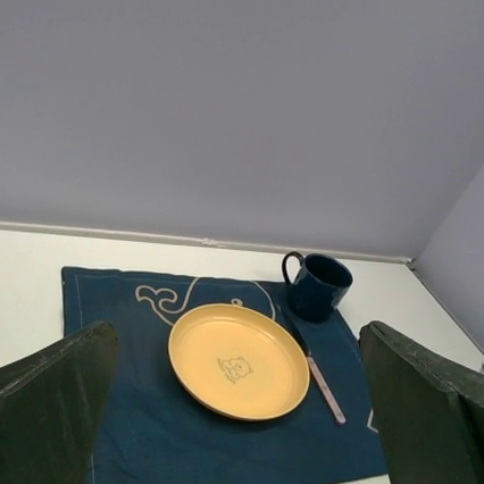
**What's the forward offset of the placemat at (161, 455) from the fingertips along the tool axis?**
Approximately 72 mm

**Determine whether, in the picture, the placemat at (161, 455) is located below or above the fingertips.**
Below

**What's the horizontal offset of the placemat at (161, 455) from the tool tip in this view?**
95 mm to the left

